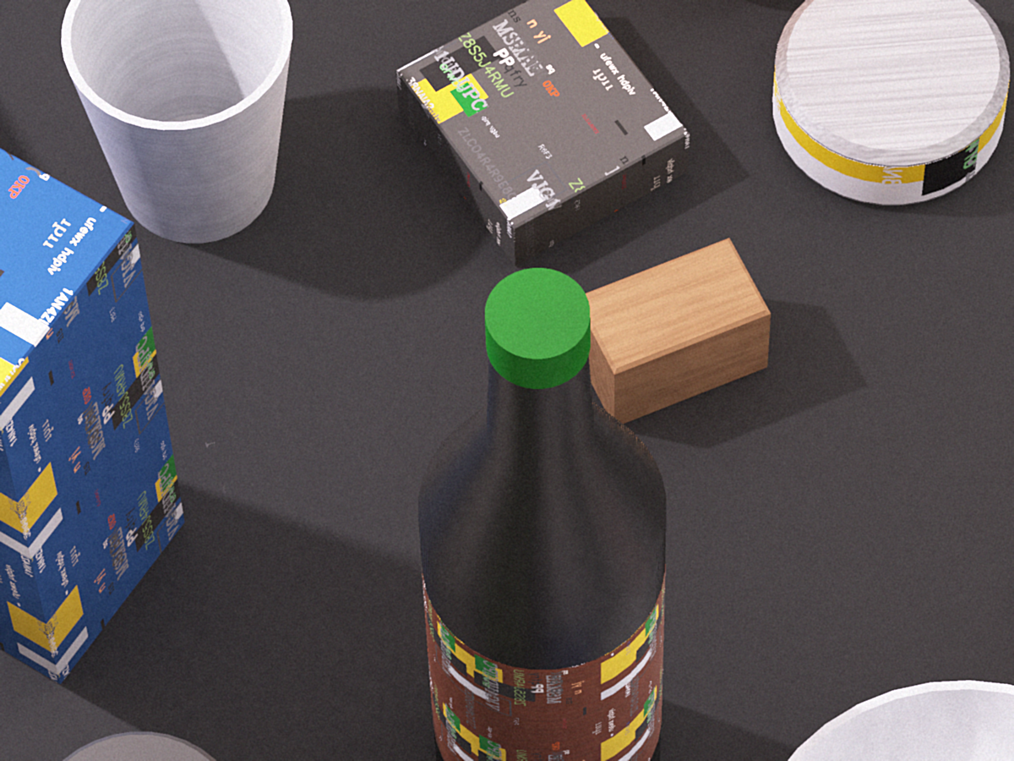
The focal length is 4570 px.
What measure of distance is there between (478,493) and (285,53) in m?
0.28

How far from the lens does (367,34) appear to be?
170.6 cm

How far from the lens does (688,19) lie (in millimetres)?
1706

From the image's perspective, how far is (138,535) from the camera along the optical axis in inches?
61.76

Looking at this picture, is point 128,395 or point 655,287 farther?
point 655,287

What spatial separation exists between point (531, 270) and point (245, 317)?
1.178ft

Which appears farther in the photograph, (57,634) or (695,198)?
(695,198)

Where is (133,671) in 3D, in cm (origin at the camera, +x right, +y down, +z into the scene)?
(-12.9, 10.0, 157.5)

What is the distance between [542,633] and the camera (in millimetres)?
1385

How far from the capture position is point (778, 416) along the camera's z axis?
1.62 m

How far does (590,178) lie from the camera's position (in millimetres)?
1640

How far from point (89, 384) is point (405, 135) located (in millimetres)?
257

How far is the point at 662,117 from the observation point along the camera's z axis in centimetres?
165.3

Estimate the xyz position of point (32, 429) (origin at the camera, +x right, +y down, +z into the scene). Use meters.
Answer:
(-0.150, 0.015, 1.439)

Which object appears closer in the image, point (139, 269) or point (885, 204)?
point (139, 269)

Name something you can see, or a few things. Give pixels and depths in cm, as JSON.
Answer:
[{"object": "block", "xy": [676, 331], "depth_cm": 159.3}, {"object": "cup", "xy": [184, 83], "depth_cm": 167.0}]

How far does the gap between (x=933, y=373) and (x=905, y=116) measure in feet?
0.31

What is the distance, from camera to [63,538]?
59.39 inches
